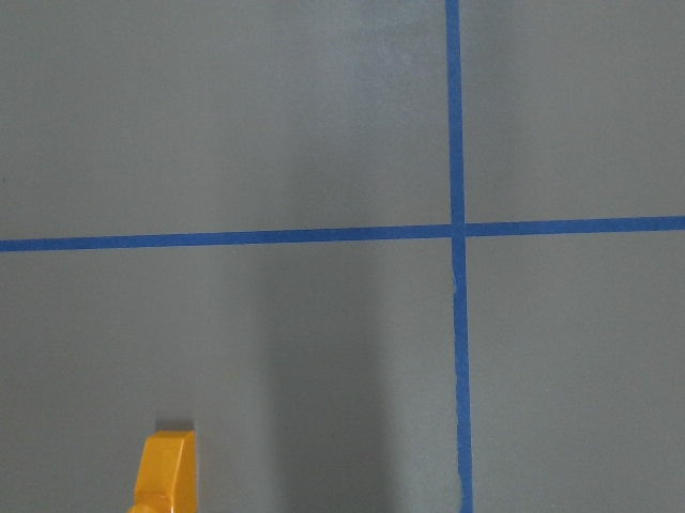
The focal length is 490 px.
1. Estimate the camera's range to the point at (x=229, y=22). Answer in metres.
0.398m
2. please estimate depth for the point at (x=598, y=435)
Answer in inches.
13.8in
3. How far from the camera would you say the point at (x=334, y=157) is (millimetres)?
383mm
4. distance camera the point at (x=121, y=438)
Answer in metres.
0.400m
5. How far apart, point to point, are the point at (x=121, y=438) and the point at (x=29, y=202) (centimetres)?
21.3cm
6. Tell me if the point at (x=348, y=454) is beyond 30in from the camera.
No
